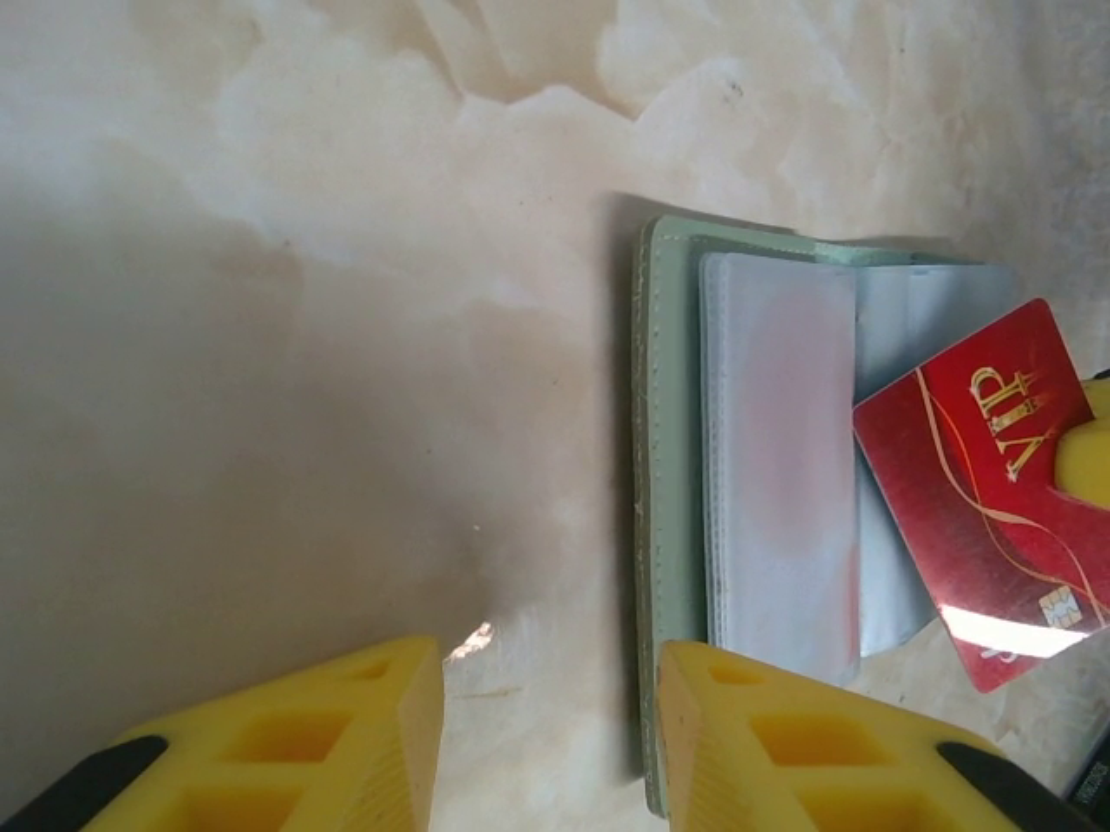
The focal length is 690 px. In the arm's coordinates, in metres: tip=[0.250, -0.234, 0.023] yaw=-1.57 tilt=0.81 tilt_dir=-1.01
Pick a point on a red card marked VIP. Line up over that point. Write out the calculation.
Red card marked VIP: pixel (989, 494)
Going straight down, the gripper lands at: (495, 644)
Offset right in the picture ≈ 0.124 m
Offset up in the picture ≈ 0.013 m
Picture right, in the arm's axes = (cos(yaw), sin(yaw)) = (cos(-1.57), sin(-1.57)) = (0.001, -1.000)
Picture up, in the arm's axes = (-sin(yaw), cos(yaw)) = (1.000, 0.001)
Move = offset right × picture right + offset up × picture up = 0.124 × (0.001, -1.000) + 0.013 × (1.000, 0.001) = (0.013, -0.124) m
New position = tip + move = (0.250, -0.234) + (0.013, -0.124) = (0.263, -0.358) m
Distance to move = √(0.013² + (-0.124)²) = 0.125 m
Lined up before moving (within 0.02 m)? 0.125 ≥ 0.02, so no
